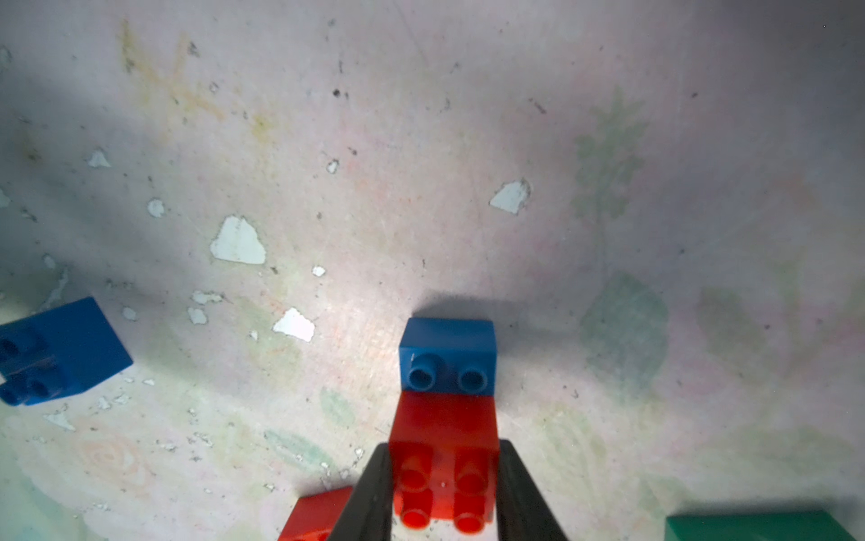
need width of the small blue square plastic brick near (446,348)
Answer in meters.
0.031 meters
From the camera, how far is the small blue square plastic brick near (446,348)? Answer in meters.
0.097 meters
